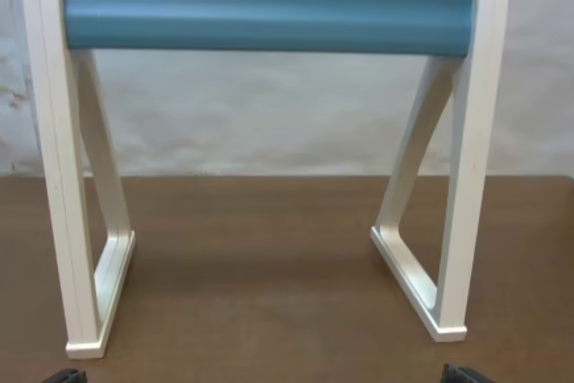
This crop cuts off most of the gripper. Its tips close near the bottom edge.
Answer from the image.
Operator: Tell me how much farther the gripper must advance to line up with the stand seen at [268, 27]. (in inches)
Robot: 9.1
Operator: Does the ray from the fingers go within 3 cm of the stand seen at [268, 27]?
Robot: no
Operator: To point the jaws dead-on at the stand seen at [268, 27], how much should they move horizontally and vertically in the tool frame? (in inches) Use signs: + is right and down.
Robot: -0.1, -2.5
